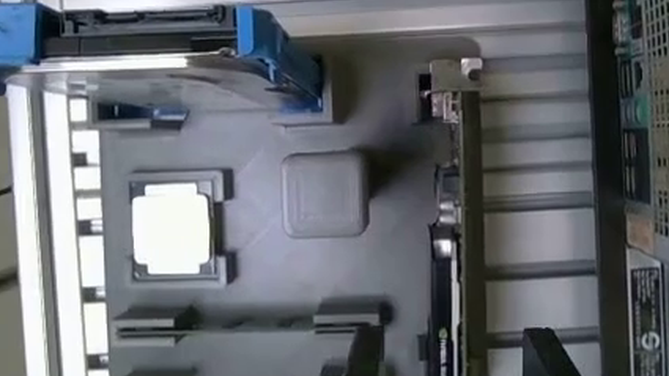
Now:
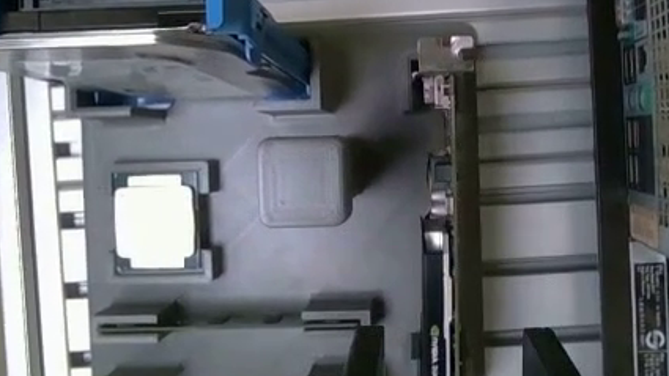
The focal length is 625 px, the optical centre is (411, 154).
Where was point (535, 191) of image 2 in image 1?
[536, 199]
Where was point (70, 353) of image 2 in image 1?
[87, 355]
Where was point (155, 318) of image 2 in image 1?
[172, 322]
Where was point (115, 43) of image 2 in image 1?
[149, 66]
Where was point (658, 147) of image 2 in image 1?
[654, 158]
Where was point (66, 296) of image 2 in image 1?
[84, 300]
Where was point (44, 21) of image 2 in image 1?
[84, 46]
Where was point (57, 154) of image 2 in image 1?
[75, 164]
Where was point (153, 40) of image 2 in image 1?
[185, 63]
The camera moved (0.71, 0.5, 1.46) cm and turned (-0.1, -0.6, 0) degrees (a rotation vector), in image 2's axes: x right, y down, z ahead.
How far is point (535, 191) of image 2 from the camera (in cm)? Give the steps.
Same point in image 1: (536, 199)
Lens distortion: small
Without the rotation = (536, 199) rotated by (0.1, 0.6, 0) degrees = (543, 198)
Disparity in x = 543 - 535 = 8 px, too small to triangulate
Depth ≈ 34.1 cm
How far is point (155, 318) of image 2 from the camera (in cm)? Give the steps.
Same point in image 1: (172, 322)
Lens distortion: small
Without the rotation = (172, 322) rotated by (0.1, 0.6, 0) degrees = (180, 320)
Disparity in x = 180 - 155 = 25 px
Pixels from centre = 180 - 411 = -231 px
Depth = (focal length × move right - pixels from centre × move ahead) / disparity = (625 × 0.71 - (-231) × 1.46) / 25 = (443.75 - (-337.26)) / 25 = 781.01 / 25 = 31.2 cm
